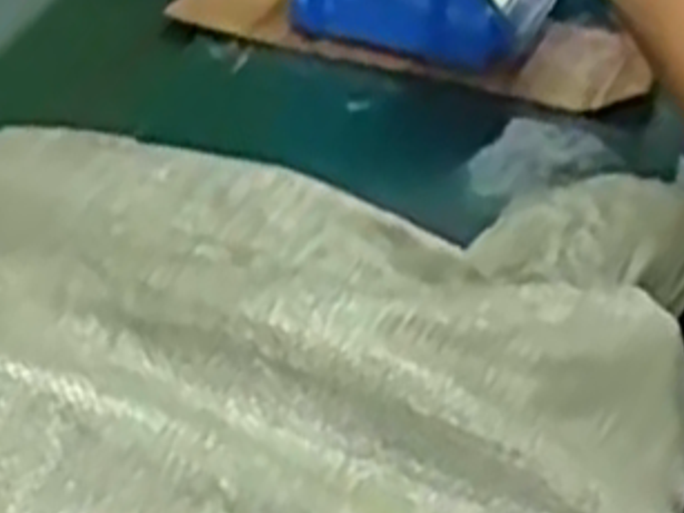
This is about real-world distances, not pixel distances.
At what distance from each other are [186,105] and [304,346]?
0.444 meters

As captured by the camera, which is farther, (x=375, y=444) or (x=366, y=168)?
(x=366, y=168)

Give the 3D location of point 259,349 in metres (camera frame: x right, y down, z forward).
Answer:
(-0.030, 0.033, 0.582)

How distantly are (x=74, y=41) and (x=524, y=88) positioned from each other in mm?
298

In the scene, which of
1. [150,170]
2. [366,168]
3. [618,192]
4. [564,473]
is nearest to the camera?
[564,473]

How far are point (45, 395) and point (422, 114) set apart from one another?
0.491 meters

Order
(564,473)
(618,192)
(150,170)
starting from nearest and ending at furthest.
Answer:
(564,473) < (150,170) < (618,192)

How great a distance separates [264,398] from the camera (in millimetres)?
579

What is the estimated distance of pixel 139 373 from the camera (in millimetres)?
577

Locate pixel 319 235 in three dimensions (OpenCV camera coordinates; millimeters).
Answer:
(-10, -10, 717)

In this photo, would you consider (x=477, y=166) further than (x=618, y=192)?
Yes

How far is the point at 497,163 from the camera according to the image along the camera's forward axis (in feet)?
3.189

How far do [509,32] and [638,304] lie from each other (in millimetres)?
357

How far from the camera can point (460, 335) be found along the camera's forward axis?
0.597 meters

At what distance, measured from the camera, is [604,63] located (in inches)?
39.35

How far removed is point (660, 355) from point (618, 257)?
4.65 inches

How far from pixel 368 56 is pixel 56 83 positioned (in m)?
0.200

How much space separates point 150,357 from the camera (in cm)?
58.2

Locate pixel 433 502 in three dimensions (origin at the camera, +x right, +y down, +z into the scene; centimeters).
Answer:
(3.2, 8.7, 56.6)

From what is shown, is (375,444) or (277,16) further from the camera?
(277,16)

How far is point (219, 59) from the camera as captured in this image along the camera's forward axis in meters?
1.032

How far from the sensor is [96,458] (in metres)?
0.538

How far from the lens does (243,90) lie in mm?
1005
